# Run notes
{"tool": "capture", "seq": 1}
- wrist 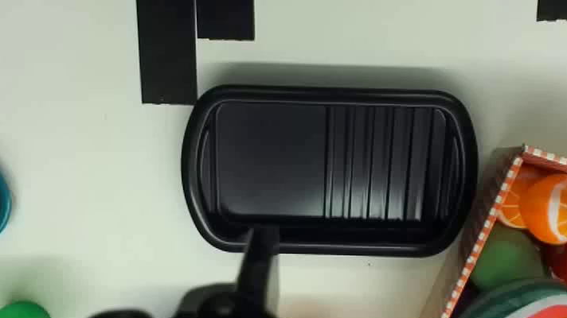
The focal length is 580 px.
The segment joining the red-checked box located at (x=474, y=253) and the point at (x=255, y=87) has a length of nine inches.
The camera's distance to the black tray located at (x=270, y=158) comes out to twenty-one inches.
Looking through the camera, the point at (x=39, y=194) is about twenty-two inches away.
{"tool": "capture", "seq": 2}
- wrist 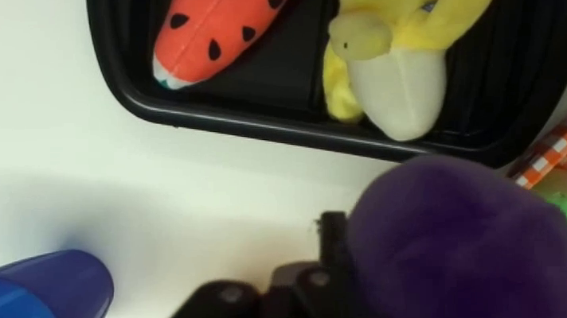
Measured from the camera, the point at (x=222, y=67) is thirteen inches away.
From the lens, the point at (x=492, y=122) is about thirteen inches away.
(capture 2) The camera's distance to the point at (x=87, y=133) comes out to fifteen inches.
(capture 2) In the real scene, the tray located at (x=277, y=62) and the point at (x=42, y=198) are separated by seven inches, point to point.
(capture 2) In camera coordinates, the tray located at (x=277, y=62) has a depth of thirteen inches.
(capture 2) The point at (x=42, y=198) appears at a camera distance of fifteen inches.
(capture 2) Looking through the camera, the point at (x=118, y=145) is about fifteen inches away.
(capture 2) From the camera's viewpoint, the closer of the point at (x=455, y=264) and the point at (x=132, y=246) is the point at (x=455, y=264).
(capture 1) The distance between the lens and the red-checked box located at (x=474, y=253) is eighteen inches.
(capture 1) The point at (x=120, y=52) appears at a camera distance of twenty-one inches.
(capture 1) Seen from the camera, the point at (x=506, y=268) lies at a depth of nineteen inches.
